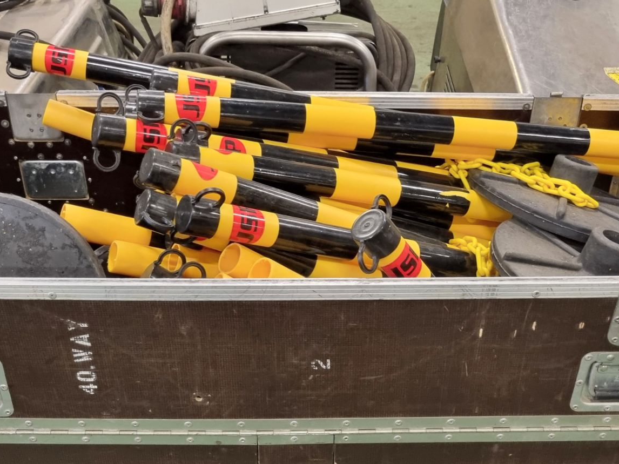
estimated depth of the metal edge trim at pixel <275, 424> (feet): 4.8
farther of the spot at <590, 58> and the yellow plastic chain at pixel <526, 176>: spot at <590, 58>
how much farther the spot at <518, 62> is than the yellow and black striped post at pixel <391, 128> (feet): 1.0
farther from lens, the spot at <562, 258> or the spot at <389, 46>: spot at <389, 46>
true distance the yellow plastic chain at pixel <526, 176> to the metal edge trim at pixel <275, 424> (feet): 1.9
